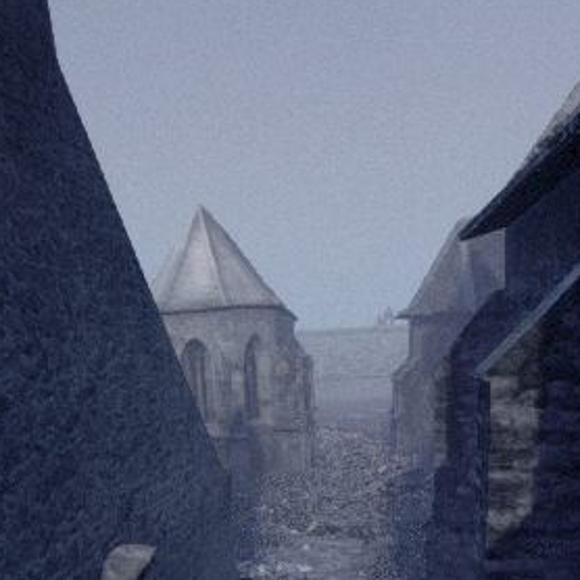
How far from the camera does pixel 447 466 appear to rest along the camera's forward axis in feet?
37.4

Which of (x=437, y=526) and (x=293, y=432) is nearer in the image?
(x=437, y=526)

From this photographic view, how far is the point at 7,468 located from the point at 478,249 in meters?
31.2

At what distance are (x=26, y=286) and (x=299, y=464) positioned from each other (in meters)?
23.6

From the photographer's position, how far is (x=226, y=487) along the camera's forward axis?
39.0ft

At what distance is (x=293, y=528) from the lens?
19721mm

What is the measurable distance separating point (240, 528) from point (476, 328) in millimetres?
11345

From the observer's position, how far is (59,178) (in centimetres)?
675

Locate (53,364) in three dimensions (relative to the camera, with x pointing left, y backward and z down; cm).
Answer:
(222, -610, 71)

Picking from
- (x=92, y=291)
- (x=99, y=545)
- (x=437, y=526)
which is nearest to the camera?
(x=99, y=545)

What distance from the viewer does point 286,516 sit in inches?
820

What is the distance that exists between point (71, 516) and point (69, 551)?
342 mm

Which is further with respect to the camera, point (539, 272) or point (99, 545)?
point (539, 272)

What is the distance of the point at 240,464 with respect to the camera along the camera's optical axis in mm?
25772

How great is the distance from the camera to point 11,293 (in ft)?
18.0

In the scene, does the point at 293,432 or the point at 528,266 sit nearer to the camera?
the point at 528,266

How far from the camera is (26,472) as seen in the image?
207 inches

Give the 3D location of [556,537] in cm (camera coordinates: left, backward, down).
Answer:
(-258, -632, 242)

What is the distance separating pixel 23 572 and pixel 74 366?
7.14 ft

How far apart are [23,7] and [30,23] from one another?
14 cm

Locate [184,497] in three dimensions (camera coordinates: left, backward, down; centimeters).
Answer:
(158, -946, 310)

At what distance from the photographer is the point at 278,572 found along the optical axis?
1549 centimetres

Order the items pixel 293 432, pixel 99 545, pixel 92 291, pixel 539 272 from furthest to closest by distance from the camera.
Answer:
pixel 293 432 → pixel 539 272 → pixel 92 291 → pixel 99 545
